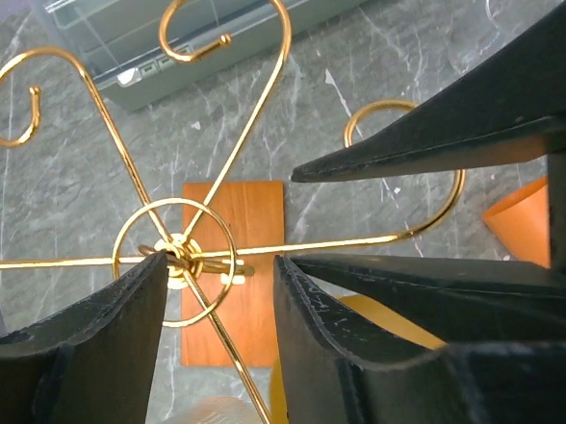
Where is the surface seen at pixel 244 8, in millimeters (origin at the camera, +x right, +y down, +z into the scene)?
(-40, -207, 419)

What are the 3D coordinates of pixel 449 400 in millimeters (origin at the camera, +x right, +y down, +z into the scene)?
(14, 16, 36)

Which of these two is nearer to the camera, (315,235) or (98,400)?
(98,400)

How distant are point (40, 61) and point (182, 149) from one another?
0.243 metres

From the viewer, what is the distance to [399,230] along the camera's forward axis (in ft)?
1.661

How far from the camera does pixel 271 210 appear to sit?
48.9cm

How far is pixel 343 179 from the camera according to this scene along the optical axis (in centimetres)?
13.7

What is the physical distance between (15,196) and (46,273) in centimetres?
11.3

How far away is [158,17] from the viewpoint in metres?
0.384

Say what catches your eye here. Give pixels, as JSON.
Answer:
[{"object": "gold wire wine glass rack", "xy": [180, 255]}]

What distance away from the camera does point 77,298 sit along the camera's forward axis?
49.0 centimetres

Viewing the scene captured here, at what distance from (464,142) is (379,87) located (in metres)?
0.466

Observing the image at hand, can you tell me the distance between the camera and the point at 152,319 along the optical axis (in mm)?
122

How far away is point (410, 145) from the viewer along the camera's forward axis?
0.109 m

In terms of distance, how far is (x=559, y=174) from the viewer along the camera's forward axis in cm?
12.7

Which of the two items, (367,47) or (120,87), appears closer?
(120,87)

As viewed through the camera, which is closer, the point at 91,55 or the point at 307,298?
the point at 307,298

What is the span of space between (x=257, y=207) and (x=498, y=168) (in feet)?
0.942
